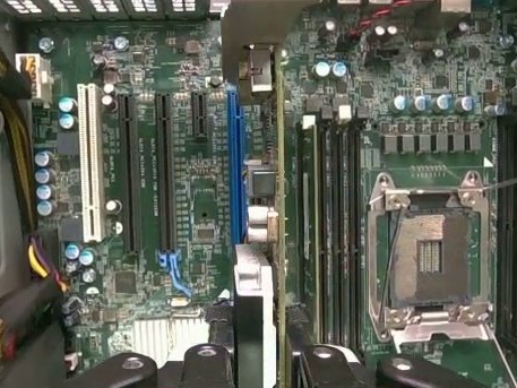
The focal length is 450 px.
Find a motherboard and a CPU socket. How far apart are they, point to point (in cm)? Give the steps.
Motherboard: pixel (410, 114), depth ≈ 26.5 cm
CPU socket: pixel (428, 235), depth ≈ 26.8 cm
Offset in the image plane ≈ 7.4 cm
Depth offset = 26.8 - 26.5 = 0.3 cm
Distance = √(offset in the image plane² + depth offset²) = √(7.4² + 0.3²) = 7.4 cm
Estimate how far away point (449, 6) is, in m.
0.234
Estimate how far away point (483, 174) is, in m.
0.270
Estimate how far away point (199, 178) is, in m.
0.259
